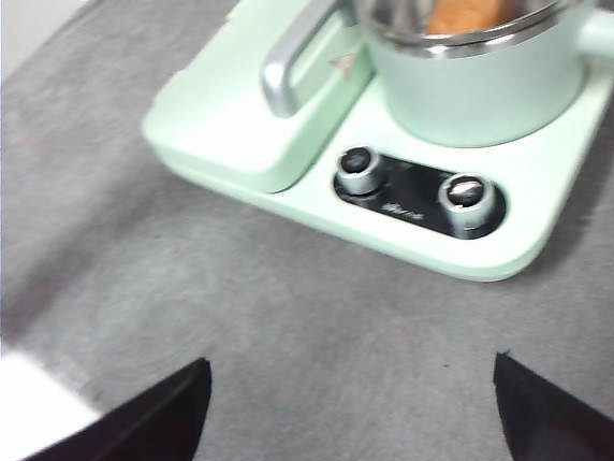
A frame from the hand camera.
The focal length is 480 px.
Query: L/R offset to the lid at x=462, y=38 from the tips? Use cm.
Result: Approximately 6.3 centimetres to the right.
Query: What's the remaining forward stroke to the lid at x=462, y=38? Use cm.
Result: 20.4 centimetres from the fingertips.
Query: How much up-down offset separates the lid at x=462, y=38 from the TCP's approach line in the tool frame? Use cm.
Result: Just 8.8 centimetres up.
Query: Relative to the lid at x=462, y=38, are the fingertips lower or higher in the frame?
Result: In the frame, the fingertips appear lower than the lid at x=462, y=38.
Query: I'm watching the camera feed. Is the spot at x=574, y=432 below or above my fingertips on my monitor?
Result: The spot at x=574, y=432 appears below the fingertips in the photo.
